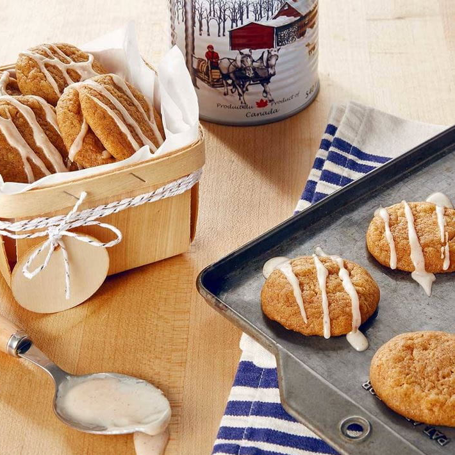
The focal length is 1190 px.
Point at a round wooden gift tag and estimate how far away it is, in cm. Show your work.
Pixel: (54, 277)
Edges: (14, 297), (107, 256)
Span in the image = sqrt((107 - 14)^2 + (297 - 256)^2) = 102 px
Physical span ≈ 5.4 cm
Depth = focal length * physical span / span in the image = 1190 * 5.4 / 102 = 63.0 cm
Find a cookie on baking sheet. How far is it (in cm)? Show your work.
Pixel: (308, 295)
Edges: (261, 295), (379, 295)
Span in the image = 379 - 261 = 118 px
Physical span ≈ 6.0 cm
Depth = focal length * physical span / span in the image = 1190 * 6.0 / 118 = 60.5 cm
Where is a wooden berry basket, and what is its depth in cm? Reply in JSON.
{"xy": [102, 188], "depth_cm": 60.2}
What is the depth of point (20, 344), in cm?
61.0
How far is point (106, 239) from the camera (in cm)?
63.8
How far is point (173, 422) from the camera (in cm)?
58.9
